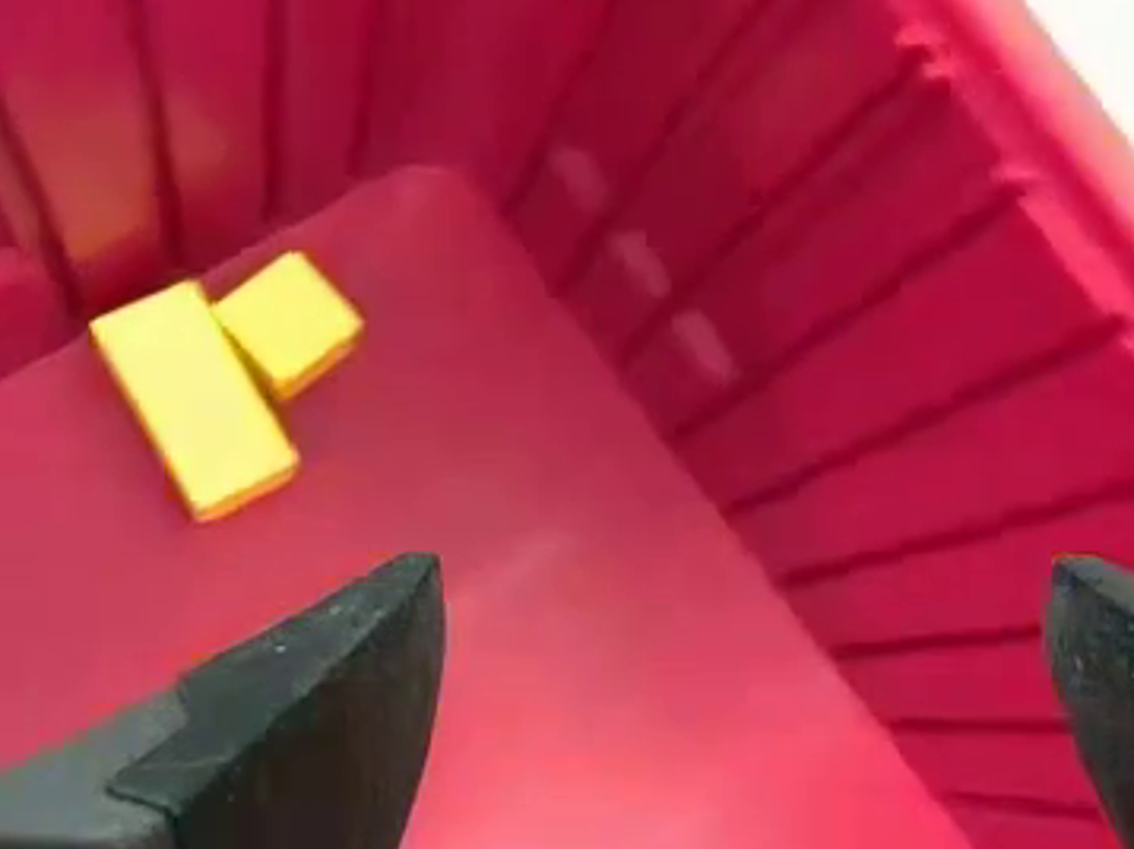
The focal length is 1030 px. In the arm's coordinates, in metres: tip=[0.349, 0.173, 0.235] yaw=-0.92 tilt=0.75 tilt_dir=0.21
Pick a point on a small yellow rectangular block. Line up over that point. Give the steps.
Small yellow rectangular block: pixel (185, 381)
Spot straight below the gripper: (419, 700)
Gap right in the picture ≈ -0.074 m
Gap up in the picture ≈ 0.083 m
Picture right, in the arm's axes = (cos(yaw), sin(yaw)) = (cos(-0.92), sin(-0.92)) = (0.606, -0.796)
Picture up, in the arm's axes = (-sin(yaw), cos(yaw)) = (0.796, 0.606)
Move = gap right * picture right + gap up * picture up = -0.074 * (0.606, -0.796) + 0.083 * (0.796, 0.606) = (0.021, 0.109) m
Goal = tip + move = (0.349, 0.173) + (0.021, 0.109) = (0.370, 0.282) m
Length of the move = sqrt(0.021^2 + 0.109^2) = 0.111 m
Already lined up (within 0.02 m)? 0.111 >= 0.02, so no
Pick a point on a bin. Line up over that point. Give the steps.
Bin: pixel (818, 353)
Spot straight below the gripper: (419, 700)
Gap right in the picture ≈ 0.085 m
Gap up in the picture ≈ 0.086 m
Picture right, in the arm's axes = (cos(yaw), sin(yaw)) = (cos(-0.92), sin(-0.92)) = (0.606, -0.796)
Picture up, in the arm's axes = (-sin(yaw), cos(yaw)) = (0.796, 0.606)
Move = gap right * picture right + gap up * picture up = 0.085 * (0.606, -0.796) + 0.086 * (0.796, 0.606) = (0.120, -0.016) m
Goal = tip + move = (0.349, 0.173) + (0.120, -0.016) = (0.469, 0.157) m
Length of the move = sqrt(0.120^2 + (-0.016)^2) = 0.121 m
Already lined up (within 0.02 m)? 0.121 >= 0.02, so no
